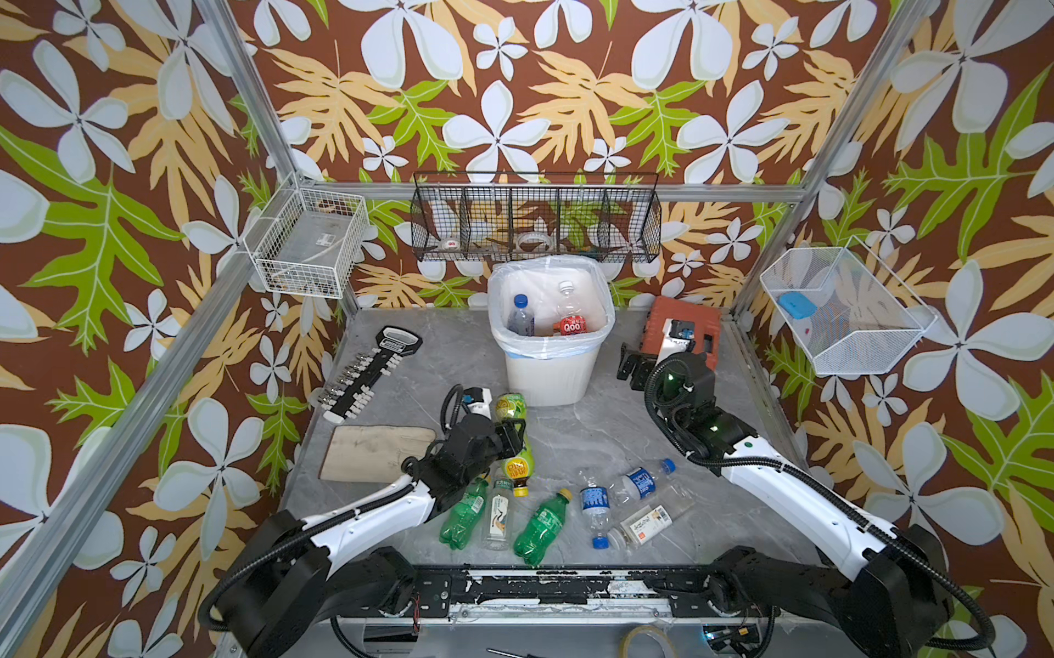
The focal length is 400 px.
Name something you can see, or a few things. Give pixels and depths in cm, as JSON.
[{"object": "black base rail", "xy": [453, 593], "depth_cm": 76.3}, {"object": "white wire basket", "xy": [306, 242], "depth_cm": 86.5}, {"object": "clear tape roll", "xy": [532, 239], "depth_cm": 99.7}, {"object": "blue cap water bottle", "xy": [639, 483], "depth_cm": 84.3}, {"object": "black screwdriver bit holder", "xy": [341, 402], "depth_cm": 101.4}]
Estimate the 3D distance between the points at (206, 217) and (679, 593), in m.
1.085
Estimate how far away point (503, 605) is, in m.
0.750
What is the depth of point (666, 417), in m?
0.637
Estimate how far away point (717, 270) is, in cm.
114.6
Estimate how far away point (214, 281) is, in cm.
69.9
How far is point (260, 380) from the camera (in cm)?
84.3
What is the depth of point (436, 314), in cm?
121.6
